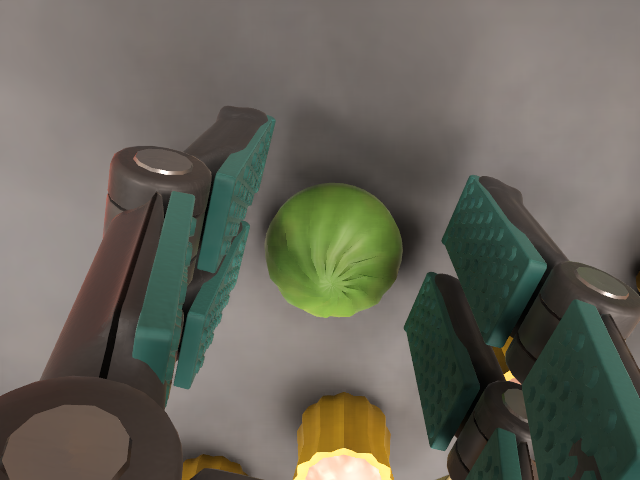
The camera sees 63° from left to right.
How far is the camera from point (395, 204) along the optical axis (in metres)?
0.163

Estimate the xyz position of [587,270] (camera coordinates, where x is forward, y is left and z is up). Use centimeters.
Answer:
(9.4, -4.8, -0.5)

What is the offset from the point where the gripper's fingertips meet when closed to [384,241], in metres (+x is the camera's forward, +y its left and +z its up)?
(0.019, -0.012, 0.005)

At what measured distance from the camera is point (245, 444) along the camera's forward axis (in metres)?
0.213

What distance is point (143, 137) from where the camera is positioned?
0.156m

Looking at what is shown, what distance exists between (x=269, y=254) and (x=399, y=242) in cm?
3.8

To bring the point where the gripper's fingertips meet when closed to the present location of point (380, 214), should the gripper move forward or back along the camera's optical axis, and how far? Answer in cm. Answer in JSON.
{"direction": "forward", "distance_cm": 2.1}

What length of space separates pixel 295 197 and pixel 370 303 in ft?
0.124

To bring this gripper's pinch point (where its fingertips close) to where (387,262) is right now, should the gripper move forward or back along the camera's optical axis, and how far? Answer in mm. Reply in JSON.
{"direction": "forward", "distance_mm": 20}

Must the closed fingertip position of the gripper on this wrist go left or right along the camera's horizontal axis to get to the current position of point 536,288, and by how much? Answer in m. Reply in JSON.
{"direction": "right", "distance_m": 0.036}

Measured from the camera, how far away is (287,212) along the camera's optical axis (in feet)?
0.492

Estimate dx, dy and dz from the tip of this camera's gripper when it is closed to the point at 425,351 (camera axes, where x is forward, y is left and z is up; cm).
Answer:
(0.4, -2.0, -2.3)

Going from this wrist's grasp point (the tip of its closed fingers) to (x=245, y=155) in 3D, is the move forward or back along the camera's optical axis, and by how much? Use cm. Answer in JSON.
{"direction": "back", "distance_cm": 2.8}

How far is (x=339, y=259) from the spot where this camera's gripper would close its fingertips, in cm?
1.3

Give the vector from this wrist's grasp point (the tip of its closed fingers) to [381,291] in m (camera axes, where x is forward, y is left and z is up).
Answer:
(0.026, -0.012, -0.010)

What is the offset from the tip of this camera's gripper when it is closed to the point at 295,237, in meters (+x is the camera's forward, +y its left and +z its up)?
(0.016, 0.013, 0.006)

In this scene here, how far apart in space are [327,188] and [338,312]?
0.119 ft

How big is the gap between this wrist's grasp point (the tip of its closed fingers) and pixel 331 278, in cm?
1.5

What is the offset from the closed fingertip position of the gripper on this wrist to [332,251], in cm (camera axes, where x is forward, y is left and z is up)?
(1.3, 0.3, 0.2)

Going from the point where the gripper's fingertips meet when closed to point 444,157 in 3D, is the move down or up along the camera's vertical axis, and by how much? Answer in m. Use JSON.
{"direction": "up", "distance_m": 0.029}
